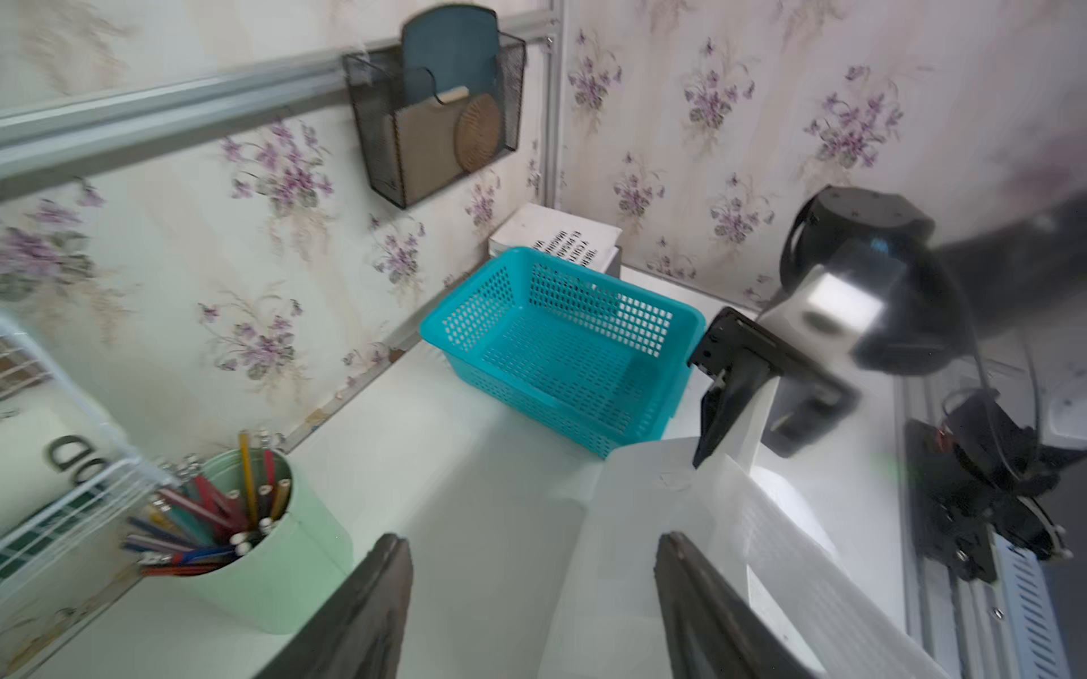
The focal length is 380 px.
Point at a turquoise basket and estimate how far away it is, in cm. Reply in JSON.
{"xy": [560, 338], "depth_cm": 67.4}
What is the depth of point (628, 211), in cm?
87.3
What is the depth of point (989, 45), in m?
0.492
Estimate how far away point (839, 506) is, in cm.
48.0
